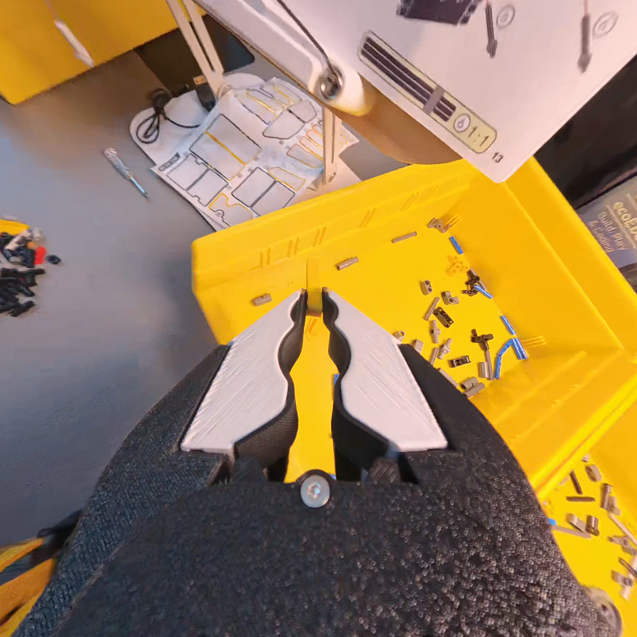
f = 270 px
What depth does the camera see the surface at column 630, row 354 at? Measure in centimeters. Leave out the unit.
21.2
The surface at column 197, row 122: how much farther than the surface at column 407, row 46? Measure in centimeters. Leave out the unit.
18.1
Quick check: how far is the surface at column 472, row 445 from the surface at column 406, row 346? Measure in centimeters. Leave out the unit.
3.6
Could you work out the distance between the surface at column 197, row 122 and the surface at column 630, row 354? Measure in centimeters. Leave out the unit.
45.2
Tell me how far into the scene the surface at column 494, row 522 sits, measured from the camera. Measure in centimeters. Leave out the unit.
5.1
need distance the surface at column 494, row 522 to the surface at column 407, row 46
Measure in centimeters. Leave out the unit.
15.5
